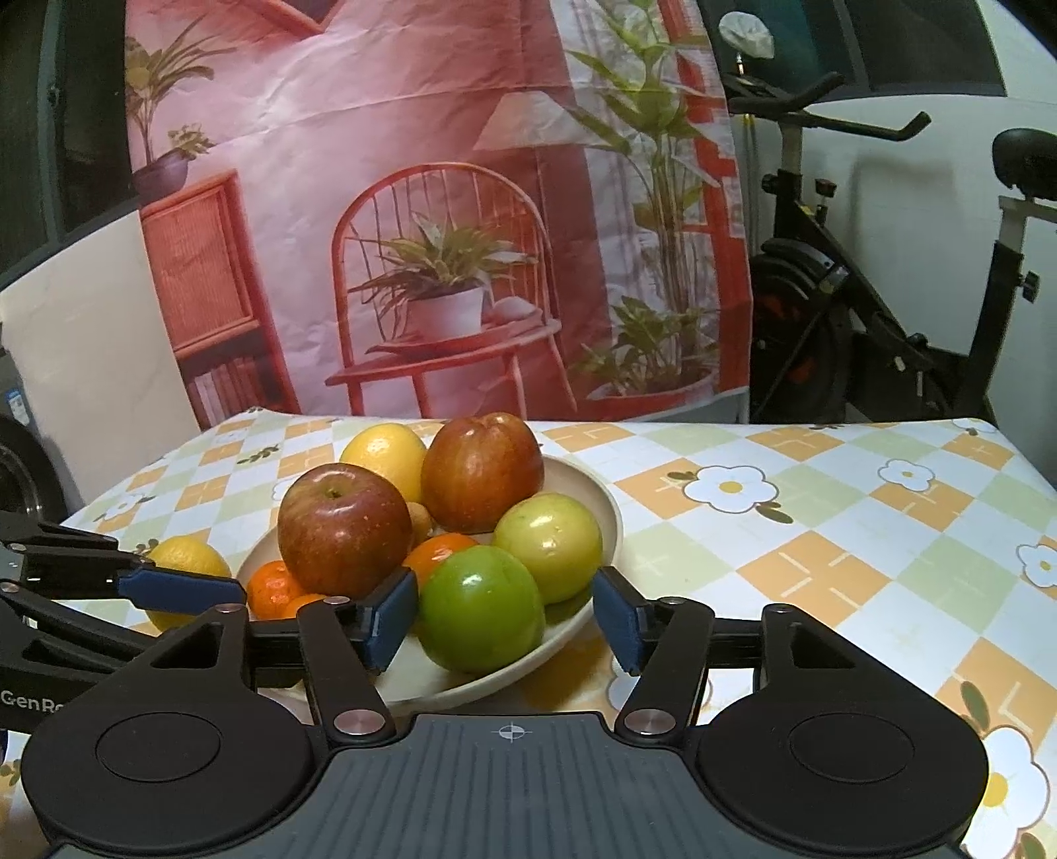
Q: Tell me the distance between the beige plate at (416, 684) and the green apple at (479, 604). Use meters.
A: 0.054m.
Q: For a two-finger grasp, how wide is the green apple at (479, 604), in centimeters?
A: 4.5cm.
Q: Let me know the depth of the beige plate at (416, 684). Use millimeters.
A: 177mm.
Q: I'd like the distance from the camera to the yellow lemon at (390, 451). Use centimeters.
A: 27.0cm.
